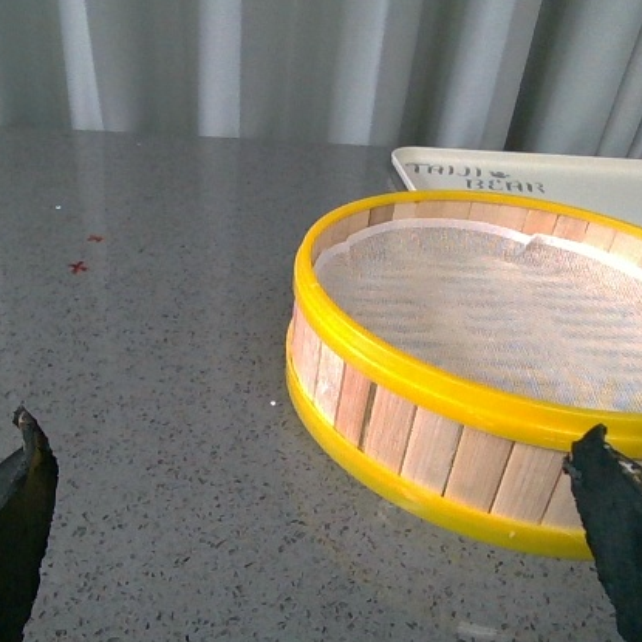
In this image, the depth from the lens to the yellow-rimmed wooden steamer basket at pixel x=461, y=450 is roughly 8.8in.
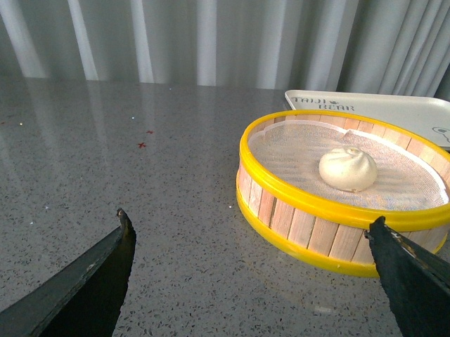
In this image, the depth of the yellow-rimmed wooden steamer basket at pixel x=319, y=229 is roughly 8.6in.
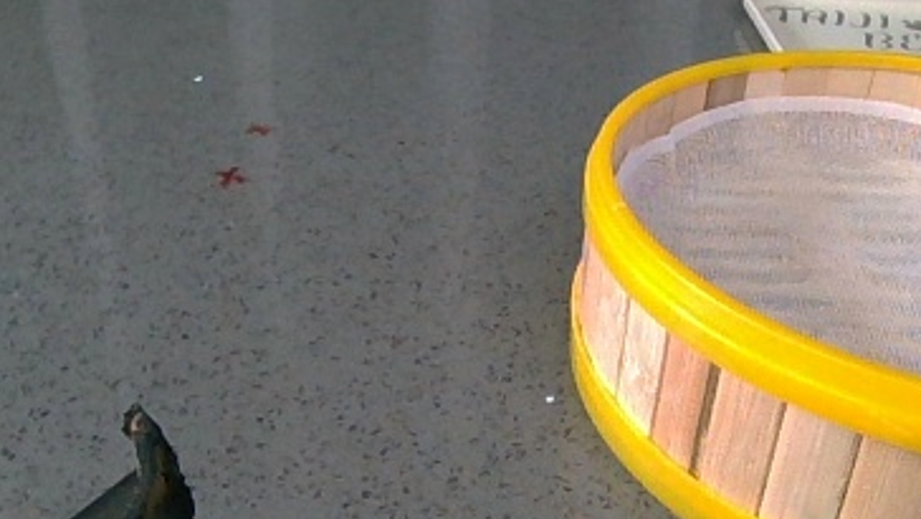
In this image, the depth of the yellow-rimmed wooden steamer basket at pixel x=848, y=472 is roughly 8.8in.
